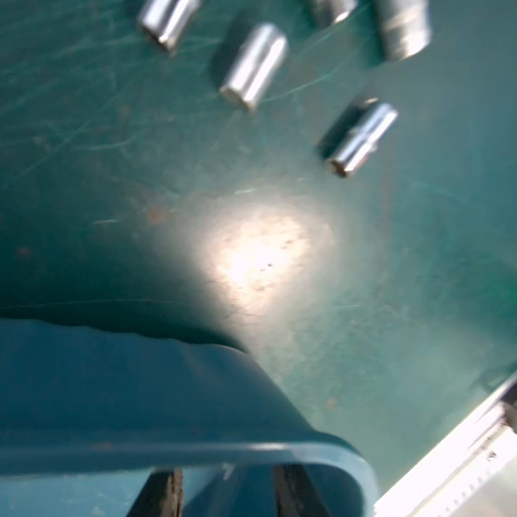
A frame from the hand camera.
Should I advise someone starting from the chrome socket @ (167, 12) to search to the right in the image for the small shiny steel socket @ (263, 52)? Yes.
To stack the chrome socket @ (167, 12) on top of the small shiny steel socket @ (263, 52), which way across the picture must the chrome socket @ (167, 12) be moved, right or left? Right.
